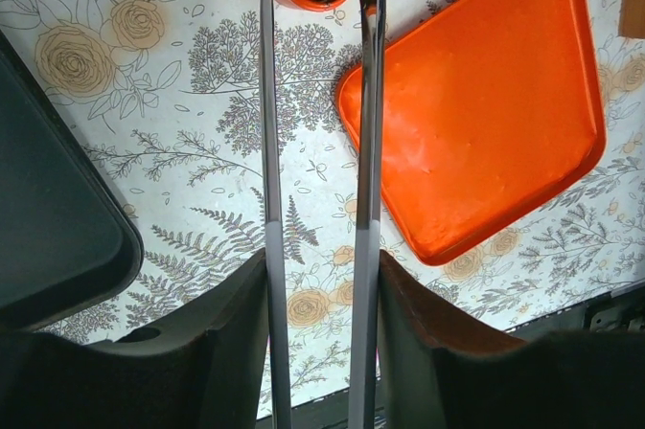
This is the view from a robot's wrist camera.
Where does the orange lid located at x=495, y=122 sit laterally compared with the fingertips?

Right: 12.8 cm

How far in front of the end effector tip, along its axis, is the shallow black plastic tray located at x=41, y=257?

Around 6.3 cm

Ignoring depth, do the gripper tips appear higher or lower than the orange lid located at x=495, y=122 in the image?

Lower

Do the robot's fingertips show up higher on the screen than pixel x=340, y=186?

No

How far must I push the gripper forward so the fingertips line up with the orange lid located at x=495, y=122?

Around 16.7 cm

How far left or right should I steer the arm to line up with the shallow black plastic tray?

Left: 18.7 cm

